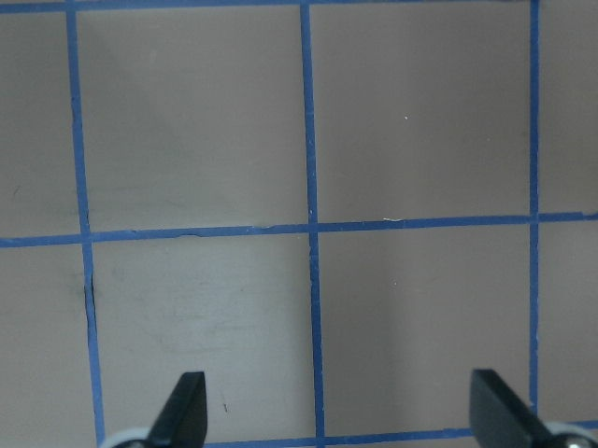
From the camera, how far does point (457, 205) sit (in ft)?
1.533

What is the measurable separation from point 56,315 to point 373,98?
0.409 m

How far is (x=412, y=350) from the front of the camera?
0.476 metres

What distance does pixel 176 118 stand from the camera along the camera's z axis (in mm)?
452

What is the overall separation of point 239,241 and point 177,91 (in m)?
0.170

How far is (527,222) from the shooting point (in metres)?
0.471

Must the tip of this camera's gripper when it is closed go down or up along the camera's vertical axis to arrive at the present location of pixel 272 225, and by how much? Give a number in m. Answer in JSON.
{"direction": "up", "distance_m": 0.056}

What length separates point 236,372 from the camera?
47.2 cm

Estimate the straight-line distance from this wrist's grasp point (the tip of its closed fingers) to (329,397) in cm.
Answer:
34.4

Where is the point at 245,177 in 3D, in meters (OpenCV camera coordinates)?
(-0.061, -0.048, 0.458)

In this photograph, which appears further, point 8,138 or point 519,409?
point 8,138

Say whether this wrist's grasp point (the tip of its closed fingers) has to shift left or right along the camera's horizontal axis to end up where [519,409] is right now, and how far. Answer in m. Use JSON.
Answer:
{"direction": "right", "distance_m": 0.047}

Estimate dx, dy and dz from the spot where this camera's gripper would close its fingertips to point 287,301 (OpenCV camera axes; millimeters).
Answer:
(-29, 27, 308)

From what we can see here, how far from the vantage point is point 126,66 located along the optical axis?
0.447 m

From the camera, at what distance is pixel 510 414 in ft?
0.382

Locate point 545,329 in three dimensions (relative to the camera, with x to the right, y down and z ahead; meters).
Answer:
(0.269, 0.119, 0.479)

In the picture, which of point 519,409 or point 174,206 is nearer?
point 519,409

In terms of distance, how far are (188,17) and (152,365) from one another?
37.1cm

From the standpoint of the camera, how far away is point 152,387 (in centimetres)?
47.0

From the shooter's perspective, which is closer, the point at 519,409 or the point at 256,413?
the point at 519,409

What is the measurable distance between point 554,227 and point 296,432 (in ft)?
1.190

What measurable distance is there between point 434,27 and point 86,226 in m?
0.423

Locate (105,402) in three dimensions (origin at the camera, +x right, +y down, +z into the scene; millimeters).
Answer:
(-216, 196, 470)

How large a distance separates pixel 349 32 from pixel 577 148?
277 millimetres

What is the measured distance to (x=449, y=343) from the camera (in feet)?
1.565
